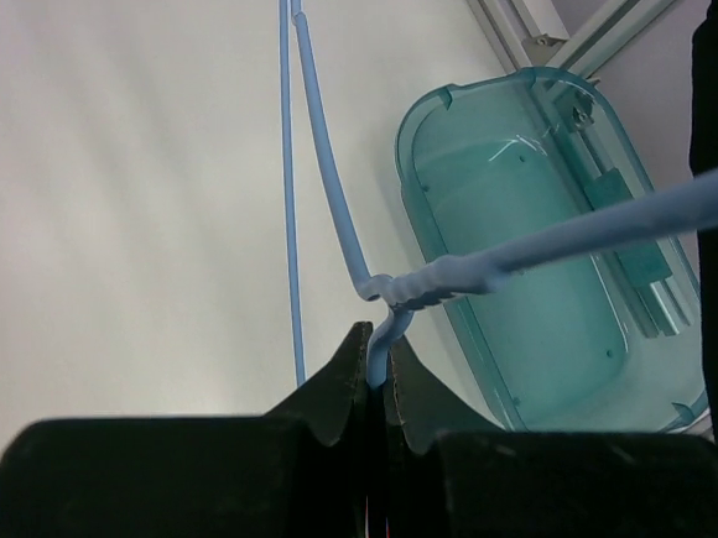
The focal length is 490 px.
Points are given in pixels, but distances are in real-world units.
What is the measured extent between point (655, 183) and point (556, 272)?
0.763ft

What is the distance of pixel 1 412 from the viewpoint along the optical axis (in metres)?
0.368

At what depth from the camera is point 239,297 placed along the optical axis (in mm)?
433

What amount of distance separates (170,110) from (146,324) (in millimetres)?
202

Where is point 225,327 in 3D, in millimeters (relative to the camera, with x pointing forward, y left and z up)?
(423, 115, -51)

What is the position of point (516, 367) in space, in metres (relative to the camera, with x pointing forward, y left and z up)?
(0.483, -0.160, -0.100)

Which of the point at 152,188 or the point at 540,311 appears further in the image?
the point at 540,311

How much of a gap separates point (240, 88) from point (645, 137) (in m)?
0.507

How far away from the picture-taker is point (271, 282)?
44.3cm

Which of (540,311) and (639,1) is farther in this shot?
(540,311)

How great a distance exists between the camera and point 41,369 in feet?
1.250

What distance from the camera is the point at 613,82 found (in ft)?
2.059

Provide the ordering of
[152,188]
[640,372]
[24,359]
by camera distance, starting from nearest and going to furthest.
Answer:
1. [24,359]
2. [152,188]
3. [640,372]

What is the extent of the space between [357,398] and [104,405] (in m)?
0.369

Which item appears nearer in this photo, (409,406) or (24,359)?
(409,406)

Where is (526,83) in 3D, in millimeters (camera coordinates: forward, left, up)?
(473, -166, 184)

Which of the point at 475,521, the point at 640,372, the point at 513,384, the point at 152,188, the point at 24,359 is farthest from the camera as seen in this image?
the point at 640,372

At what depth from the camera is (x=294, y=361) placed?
43.0 cm

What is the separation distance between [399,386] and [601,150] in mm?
513

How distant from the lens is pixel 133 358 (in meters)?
0.399

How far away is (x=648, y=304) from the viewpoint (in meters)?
0.516

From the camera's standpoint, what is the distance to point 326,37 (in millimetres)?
522

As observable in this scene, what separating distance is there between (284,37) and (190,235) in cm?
23.3
